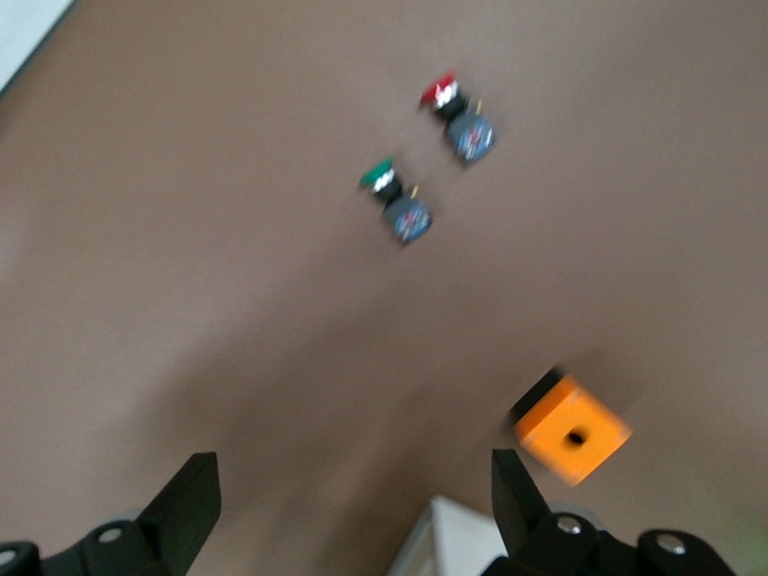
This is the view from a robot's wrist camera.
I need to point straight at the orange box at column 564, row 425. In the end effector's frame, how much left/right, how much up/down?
Right by 19.1 centimetres, down by 11.0 centimetres.

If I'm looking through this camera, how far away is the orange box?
46.2 centimetres.

